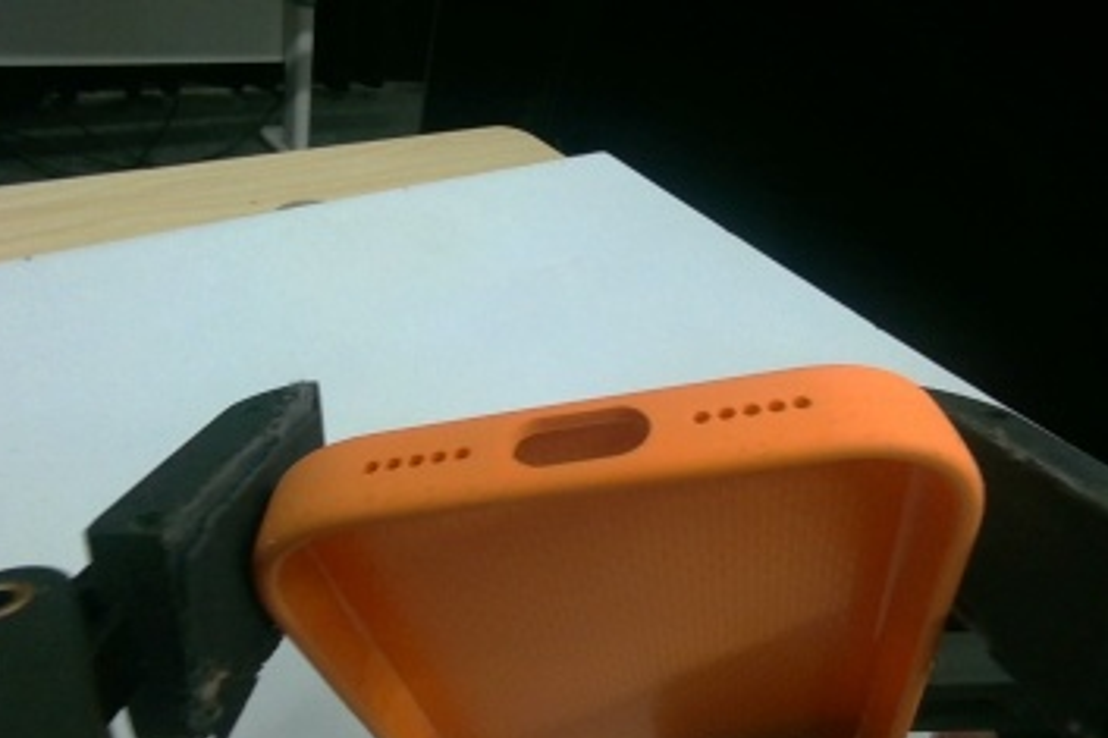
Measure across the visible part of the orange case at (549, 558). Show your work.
Real span ~ 7.5 cm
Opposite edges: (255, 558), (965, 558)
Span in the image = 965 - 255 = 710 px
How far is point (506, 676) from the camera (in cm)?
9.7
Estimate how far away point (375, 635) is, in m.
0.090
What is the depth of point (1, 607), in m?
0.060
